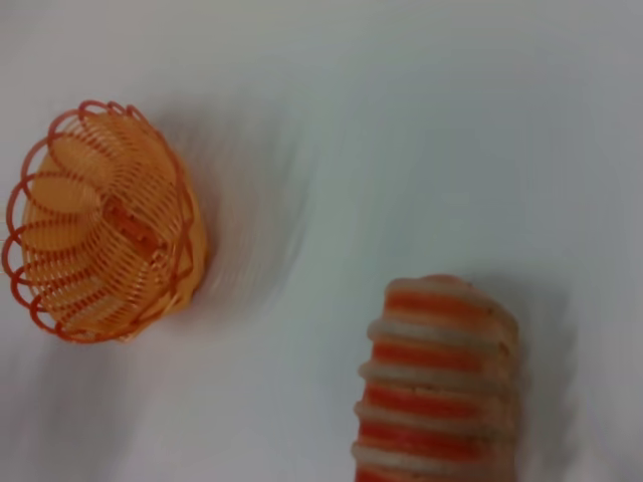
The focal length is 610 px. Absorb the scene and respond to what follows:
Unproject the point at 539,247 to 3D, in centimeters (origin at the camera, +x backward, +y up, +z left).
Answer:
(-25.5, -0.2, -8.8)

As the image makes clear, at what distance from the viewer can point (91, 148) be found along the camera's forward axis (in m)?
0.42

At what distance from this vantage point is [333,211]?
32.2 centimetres

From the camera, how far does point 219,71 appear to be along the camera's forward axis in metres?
0.41

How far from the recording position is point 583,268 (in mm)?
243

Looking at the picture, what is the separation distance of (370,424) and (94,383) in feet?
0.77

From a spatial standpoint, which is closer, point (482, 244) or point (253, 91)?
point (482, 244)

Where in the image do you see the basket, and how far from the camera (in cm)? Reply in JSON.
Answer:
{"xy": [101, 224], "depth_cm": 40.7}

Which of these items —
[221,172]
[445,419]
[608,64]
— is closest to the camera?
[445,419]

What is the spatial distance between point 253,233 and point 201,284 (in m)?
0.05

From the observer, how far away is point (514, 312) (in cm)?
25.3

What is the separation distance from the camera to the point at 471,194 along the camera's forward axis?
0.28 meters

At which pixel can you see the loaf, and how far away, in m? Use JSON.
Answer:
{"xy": [438, 386], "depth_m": 0.222}

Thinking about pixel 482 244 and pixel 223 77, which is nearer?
pixel 482 244

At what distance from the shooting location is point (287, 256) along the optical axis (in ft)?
1.08

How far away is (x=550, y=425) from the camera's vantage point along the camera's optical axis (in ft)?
0.77

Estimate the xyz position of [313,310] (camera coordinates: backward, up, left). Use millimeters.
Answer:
(-311, -35, 7)

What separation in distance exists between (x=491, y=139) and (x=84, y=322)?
252 mm

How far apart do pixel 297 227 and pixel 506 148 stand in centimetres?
11.8
